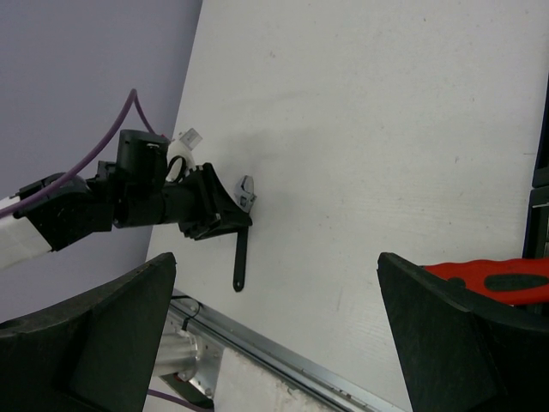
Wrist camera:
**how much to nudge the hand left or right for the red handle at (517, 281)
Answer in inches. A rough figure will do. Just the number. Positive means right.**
7

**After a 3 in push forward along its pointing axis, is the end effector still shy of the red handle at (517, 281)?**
No.

